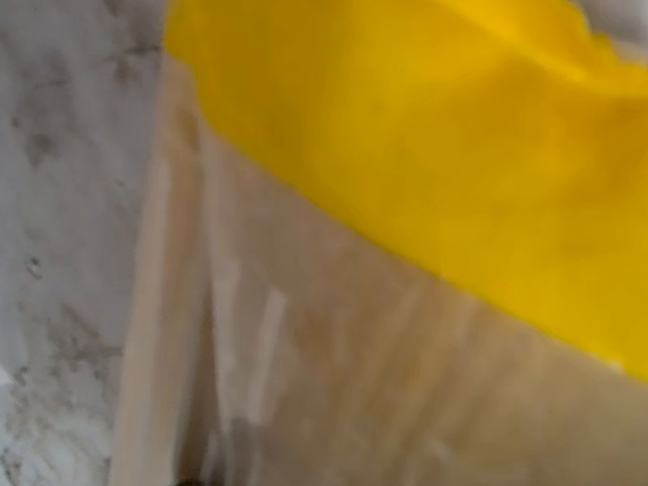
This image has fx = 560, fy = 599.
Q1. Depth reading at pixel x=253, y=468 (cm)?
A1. About 7.0cm.

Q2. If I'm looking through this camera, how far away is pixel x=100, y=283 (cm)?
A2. The camera is 10.9cm from pixel x=100, y=283.

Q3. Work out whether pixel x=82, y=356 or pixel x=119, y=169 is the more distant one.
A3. I'd go with pixel x=82, y=356.

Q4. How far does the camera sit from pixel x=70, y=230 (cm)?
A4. About 10.4cm.

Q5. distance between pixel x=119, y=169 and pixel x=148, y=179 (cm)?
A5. Roughly 0.5cm in a straight line.

